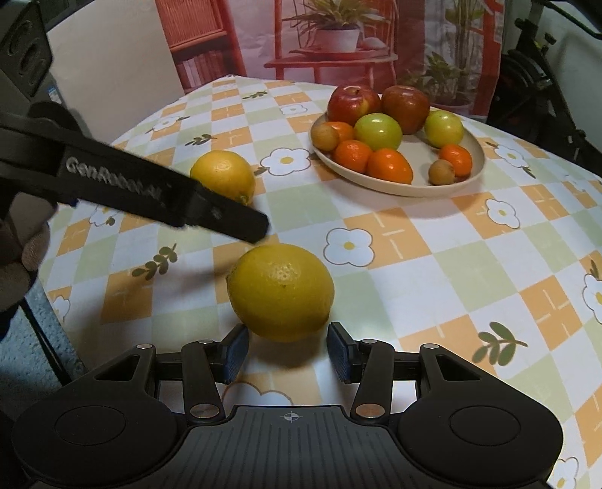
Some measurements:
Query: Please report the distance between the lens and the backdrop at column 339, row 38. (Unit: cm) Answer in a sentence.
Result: In camera coordinates, the backdrop at column 339, row 38 has a depth of 67.6 centimeters.
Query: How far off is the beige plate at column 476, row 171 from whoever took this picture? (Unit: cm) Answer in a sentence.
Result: The camera is separated from the beige plate at column 476, row 171 by 22.2 centimeters.
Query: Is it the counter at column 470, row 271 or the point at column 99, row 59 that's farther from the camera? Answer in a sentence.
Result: Seen from the camera, of the counter at column 470, row 271 and the point at column 99, row 59 the further one is the point at column 99, row 59.
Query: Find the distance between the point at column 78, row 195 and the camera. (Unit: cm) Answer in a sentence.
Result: The photo places the point at column 78, row 195 at a depth of 6.5 centimeters.
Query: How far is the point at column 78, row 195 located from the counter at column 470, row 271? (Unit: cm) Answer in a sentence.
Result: A string stretched from the point at column 78, row 195 to the counter at column 470, row 271 would measure 23.4 centimeters.
